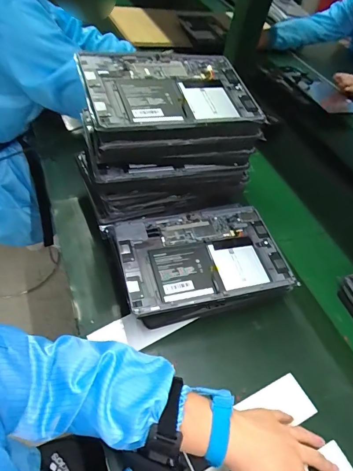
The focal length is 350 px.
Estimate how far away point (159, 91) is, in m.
0.520
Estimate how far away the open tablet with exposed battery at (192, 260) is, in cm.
54.2
